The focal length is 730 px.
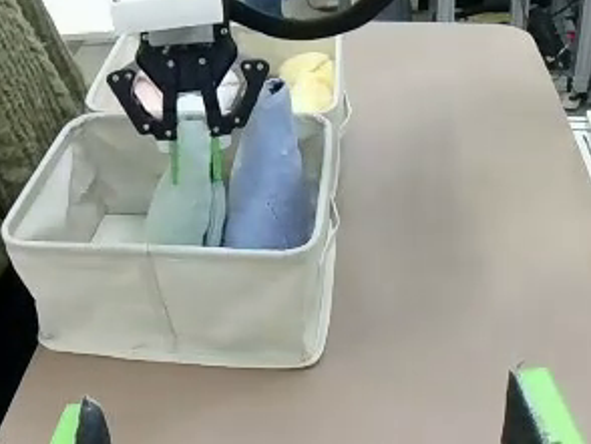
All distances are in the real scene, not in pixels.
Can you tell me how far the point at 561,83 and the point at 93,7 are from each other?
6.449 feet

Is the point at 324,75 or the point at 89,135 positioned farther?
the point at 324,75

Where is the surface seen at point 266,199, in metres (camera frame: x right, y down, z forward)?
(-0.026, -0.020, 0.658)

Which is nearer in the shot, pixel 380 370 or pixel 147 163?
pixel 380 370

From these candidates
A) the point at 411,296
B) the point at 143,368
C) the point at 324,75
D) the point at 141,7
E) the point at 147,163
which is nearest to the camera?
the point at 141,7

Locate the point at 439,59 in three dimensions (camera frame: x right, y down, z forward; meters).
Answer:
(0.229, -0.254, 1.116)

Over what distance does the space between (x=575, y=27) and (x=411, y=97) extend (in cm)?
213.6

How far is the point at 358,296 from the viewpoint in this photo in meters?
0.726

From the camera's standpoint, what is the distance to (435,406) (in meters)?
0.619

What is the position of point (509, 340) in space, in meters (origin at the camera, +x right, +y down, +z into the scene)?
(0.205, 0.113, 0.672)

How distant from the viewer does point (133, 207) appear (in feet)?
2.708

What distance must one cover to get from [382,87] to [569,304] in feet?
1.520

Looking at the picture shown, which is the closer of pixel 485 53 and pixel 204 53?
pixel 204 53

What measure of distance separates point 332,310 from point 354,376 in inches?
3.30

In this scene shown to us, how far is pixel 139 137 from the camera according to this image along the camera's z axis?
76.5cm

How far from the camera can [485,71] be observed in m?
1.079

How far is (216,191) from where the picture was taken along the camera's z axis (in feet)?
1.995

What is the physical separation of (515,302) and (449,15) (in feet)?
6.907

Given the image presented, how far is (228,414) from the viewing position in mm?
619

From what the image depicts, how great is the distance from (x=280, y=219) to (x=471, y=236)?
244 millimetres

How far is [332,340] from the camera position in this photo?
2.236ft

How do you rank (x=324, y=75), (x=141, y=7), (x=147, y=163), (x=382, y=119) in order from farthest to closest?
(x=382, y=119) > (x=324, y=75) > (x=147, y=163) > (x=141, y=7)

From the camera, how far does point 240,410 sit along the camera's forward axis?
0.621 m
